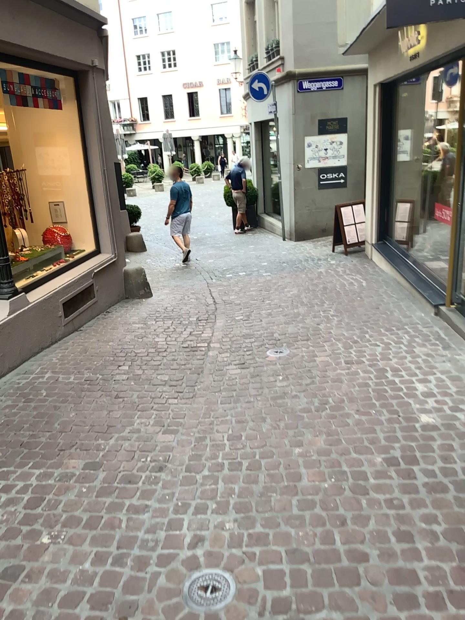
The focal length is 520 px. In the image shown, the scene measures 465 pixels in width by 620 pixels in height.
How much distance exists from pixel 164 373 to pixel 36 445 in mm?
1315

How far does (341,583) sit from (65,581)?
1089 millimetres

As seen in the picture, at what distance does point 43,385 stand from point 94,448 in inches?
47.2

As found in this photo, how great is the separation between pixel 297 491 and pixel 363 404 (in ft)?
3.50

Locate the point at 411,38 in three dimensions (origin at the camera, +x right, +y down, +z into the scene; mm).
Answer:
(1083, -1589, 3096)

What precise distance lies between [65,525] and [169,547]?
1.73 feet

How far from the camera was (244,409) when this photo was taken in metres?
3.50

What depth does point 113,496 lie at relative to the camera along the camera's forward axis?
2.59 m

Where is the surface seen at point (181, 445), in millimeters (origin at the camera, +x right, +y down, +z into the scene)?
(-296, 846, 3059)

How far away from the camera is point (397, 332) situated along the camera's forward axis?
472 cm

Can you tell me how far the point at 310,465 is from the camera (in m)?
2.75

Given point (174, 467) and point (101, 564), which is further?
point (174, 467)

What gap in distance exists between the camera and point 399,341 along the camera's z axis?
4.49 metres

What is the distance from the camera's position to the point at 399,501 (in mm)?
2396

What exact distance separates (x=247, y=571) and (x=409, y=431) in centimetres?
141

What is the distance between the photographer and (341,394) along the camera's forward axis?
3584 mm

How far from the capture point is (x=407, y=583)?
6.34 feet

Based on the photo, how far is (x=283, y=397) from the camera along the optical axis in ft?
11.9

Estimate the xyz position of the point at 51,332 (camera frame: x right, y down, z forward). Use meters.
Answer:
(-1.70, 0.27, 4.85)
